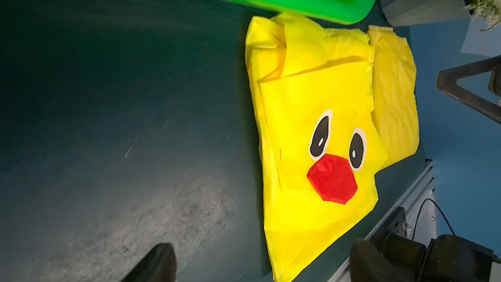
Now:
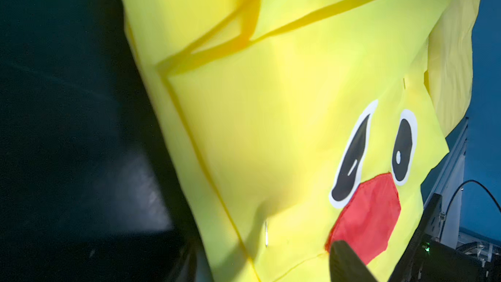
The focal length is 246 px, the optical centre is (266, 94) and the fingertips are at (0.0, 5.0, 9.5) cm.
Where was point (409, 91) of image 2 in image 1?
[360, 118]
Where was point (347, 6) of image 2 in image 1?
[315, 70]
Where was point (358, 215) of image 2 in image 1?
[325, 170]
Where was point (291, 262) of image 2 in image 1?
[291, 173]
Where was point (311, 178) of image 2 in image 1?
[297, 135]
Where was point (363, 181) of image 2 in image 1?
[327, 153]
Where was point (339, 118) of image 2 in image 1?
[311, 112]
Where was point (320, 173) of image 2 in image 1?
[302, 135]
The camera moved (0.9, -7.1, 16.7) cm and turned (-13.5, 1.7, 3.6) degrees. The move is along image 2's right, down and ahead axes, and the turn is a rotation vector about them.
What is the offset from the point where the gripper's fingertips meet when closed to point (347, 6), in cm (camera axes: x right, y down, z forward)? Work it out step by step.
Match in image 1: (315, 70)
Lens distortion: small
Without the rotation = (315, 70) rotated by (13.5, -1.7, -3.6) degrees = (306, 6)
Parallax in x = 306 - 347 = -41 px
Pixels from centre = 306 - 266 = 40 px
Depth = (focal length * move right - pixels from centre * move ahead) / parallax = (246 * 0.9 - 40 * 16.7) / (-41) = (221.4 - 668) / (-41) = -446.6 / (-41) = 10.9 cm
Right of the camera ≈ 3.6 cm
Down from the camera ≈ -3.7 cm
Offset = (right, down, depth) - fingertips = (3.6, -3.7, 10.9) - (0.0, 5.0, 9.5) = (3.6, -8.7, 1.4) cm
Between the fingers? no
